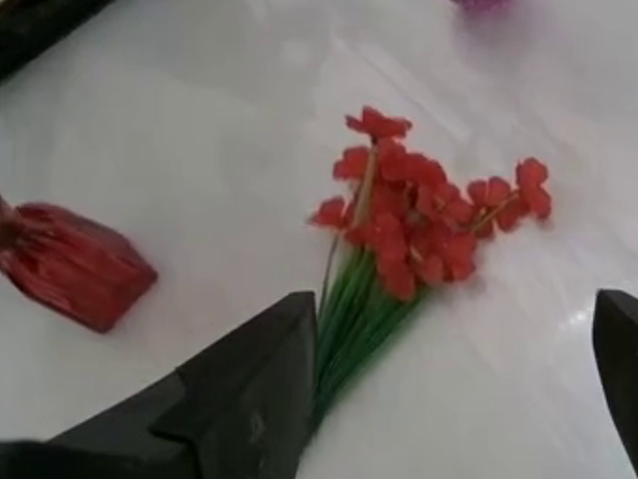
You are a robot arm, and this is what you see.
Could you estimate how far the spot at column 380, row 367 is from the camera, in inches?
13.1in
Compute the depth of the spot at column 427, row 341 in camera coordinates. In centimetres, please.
33.0cm
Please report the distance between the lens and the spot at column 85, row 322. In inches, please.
15.9in
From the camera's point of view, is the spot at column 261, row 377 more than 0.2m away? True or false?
false
